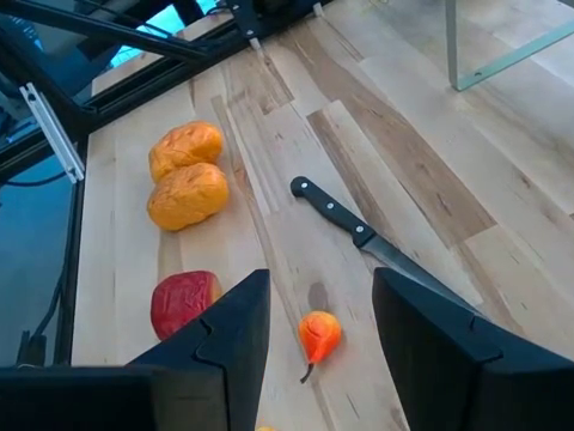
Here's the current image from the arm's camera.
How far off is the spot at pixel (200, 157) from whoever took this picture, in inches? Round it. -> I'd estimate 17 in.
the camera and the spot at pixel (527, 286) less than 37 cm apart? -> Yes
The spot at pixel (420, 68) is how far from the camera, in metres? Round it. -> It's about 0.43 m away.
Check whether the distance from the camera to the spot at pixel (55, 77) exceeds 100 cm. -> No
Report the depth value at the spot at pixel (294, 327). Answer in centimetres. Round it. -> Maybe 31 cm.
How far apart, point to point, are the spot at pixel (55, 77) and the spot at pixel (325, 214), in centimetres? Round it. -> Around 50 cm.
